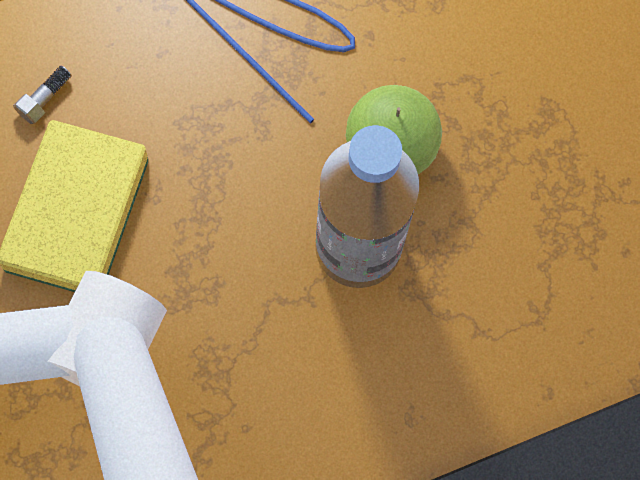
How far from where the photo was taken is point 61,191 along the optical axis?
862 mm

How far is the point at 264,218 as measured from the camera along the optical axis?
88.7 centimetres

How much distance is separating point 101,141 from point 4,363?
0.207 m

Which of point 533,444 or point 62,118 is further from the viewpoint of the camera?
point 62,118

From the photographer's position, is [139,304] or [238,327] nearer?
[139,304]

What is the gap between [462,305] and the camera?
2.855 ft

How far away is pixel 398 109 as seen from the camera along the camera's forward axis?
0.837 m

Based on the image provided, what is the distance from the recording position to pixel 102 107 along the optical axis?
91.0 cm

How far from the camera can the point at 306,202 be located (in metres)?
0.891

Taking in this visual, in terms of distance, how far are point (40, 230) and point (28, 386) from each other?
0.105 metres

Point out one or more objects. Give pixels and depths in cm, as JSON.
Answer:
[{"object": "bolt", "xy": [41, 96], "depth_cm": 89.5}, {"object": "bottle", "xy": [365, 208], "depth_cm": 74.3}]

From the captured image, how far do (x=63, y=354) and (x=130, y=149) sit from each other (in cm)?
19.6

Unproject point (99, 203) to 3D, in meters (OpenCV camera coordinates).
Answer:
(-0.151, -0.025, 0.860)

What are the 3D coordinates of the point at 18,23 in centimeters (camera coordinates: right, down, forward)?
(-22.3, -16.0, 92.9)

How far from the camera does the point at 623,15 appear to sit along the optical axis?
94.5cm

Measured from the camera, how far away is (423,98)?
86.2 centimetres

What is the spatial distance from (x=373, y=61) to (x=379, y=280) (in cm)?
17.1

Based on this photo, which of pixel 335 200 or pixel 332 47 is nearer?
pixel 335 200
